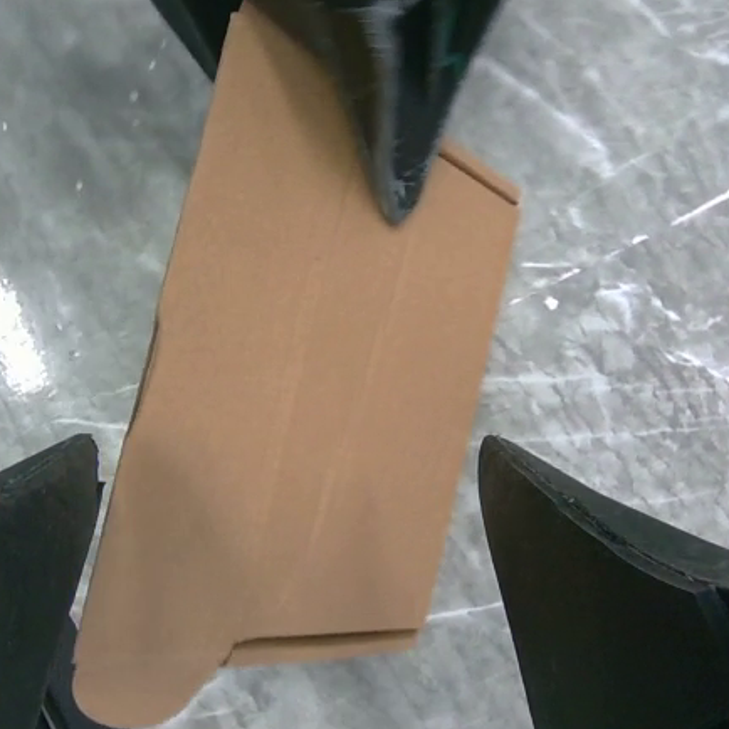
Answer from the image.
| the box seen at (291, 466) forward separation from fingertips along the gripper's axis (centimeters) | 2.9 |
